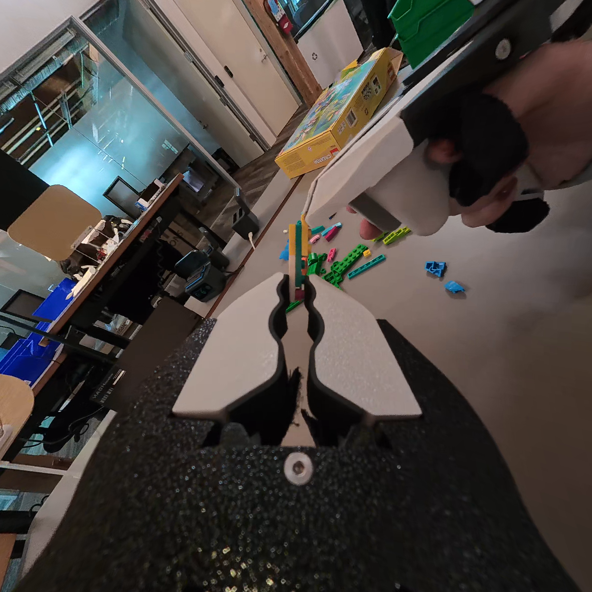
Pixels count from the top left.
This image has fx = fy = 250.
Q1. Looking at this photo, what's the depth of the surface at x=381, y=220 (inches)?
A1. Maybe 6.1 in.

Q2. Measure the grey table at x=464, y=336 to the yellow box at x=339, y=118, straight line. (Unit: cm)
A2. Estimated: 46.4 cm.

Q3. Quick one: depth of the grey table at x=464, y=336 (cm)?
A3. Maybe 19.1 cm.

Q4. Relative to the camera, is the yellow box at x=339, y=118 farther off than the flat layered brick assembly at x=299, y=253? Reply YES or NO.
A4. YES.

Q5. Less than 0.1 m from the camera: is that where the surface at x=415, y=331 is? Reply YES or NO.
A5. NO.

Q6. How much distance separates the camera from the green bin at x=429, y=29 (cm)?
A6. It's 34.7 cm away.

